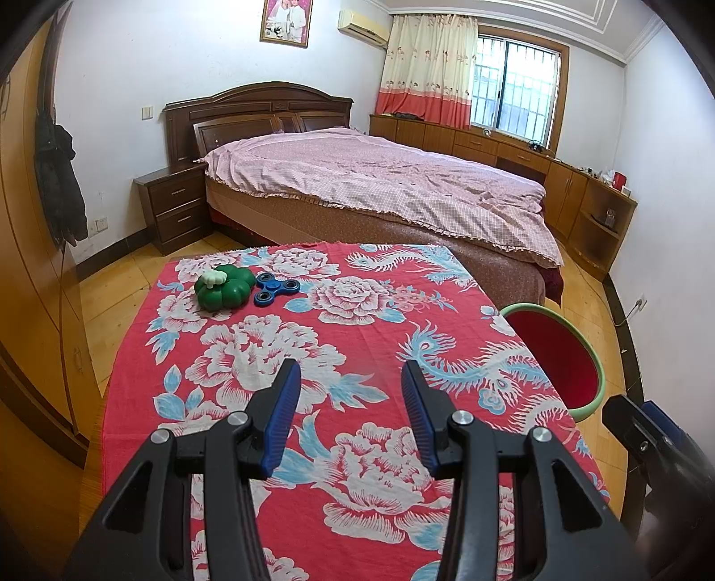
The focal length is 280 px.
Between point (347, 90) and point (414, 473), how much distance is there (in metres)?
3.432

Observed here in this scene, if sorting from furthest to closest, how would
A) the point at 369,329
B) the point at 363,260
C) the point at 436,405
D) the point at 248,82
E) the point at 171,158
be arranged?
the point at 248,82 → the point at 171,158 → the point at 363,260 → the point at 369,329 → the point at 436,405

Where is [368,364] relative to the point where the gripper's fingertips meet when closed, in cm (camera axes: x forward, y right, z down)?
(17.2, 1.6, 4.3)

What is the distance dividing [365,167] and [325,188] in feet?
1.522

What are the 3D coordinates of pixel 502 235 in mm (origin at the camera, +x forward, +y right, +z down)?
(773, 471, -193)

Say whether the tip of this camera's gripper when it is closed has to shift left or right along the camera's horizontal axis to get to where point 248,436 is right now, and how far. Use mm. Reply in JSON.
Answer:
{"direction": "left", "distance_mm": 32}

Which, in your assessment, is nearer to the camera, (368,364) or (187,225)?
(368,364)

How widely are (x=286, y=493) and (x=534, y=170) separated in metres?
3.246

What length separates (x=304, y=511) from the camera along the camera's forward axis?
172 millimetres

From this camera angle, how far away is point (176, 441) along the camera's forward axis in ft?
0.210

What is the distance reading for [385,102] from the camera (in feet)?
9.619

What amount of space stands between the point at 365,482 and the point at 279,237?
4.041 feet

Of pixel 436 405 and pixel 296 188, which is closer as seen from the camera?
pixel 436 405

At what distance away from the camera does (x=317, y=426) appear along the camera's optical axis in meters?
0.240

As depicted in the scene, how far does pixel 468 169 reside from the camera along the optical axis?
1695 mm

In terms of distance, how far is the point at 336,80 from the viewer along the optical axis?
232.5 cm

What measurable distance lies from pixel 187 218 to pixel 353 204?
3.921ft

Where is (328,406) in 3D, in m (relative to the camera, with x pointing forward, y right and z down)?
(0.258, -0.026, 0.111)

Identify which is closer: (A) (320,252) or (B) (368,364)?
(B) (368,364)

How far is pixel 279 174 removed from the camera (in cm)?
122.6

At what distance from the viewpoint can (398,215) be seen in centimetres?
91.5

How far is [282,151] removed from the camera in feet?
5.175

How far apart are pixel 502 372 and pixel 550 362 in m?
0.275

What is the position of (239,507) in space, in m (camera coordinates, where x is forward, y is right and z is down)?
(0.045, -0.026, 0.048)

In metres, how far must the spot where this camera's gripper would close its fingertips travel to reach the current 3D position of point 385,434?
0.146

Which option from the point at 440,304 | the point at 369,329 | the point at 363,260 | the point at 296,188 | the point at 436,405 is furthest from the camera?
the point at 296,188

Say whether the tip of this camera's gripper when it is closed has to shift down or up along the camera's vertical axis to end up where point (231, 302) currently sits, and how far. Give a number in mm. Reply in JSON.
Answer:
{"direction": "up", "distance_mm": 25}
